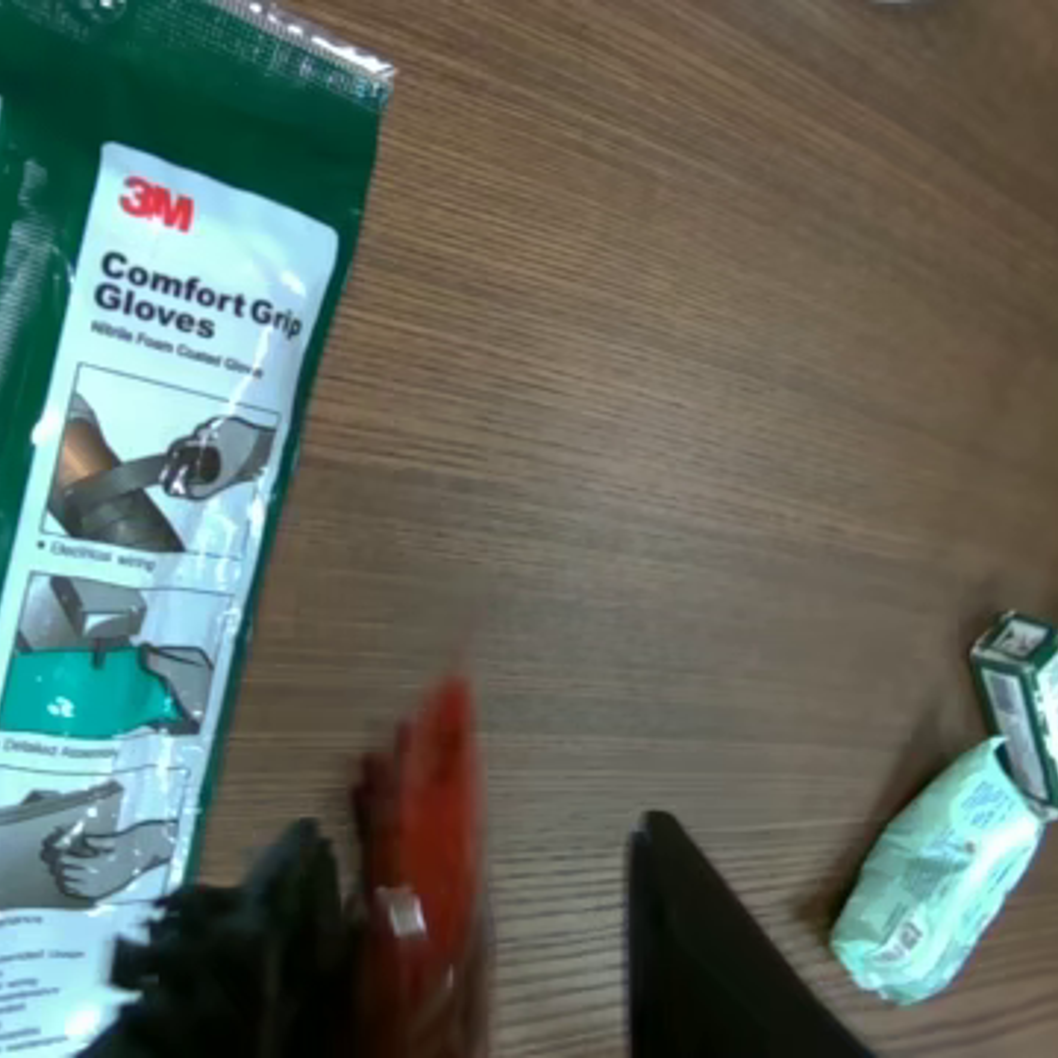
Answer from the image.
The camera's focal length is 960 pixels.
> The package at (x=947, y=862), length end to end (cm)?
11.2 centimeters
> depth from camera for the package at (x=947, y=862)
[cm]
40.5 centimeters
